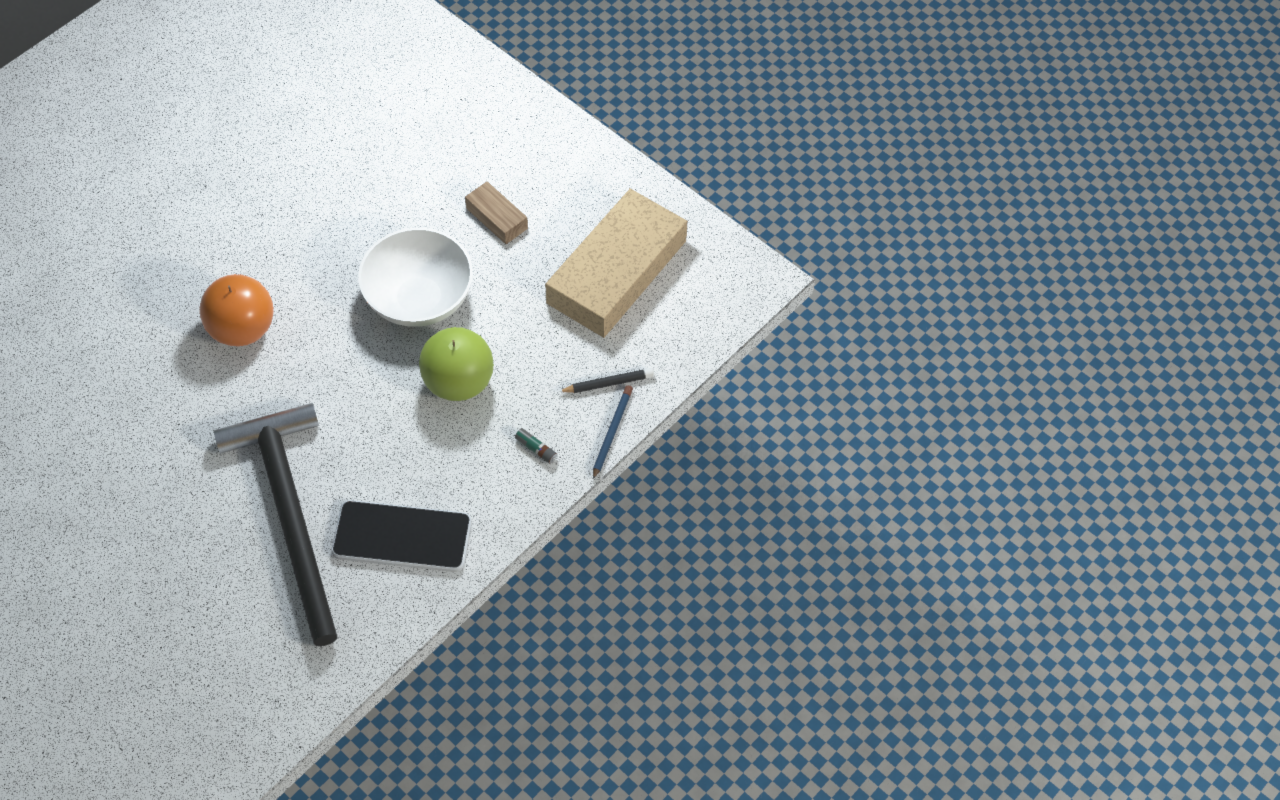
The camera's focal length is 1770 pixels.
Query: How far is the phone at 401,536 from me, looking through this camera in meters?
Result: 1.87m
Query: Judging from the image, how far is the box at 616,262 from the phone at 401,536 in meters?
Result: 0.40m
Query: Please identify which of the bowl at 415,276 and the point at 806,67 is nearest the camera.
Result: The bowl at 415,276
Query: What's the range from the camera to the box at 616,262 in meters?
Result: 2.02m
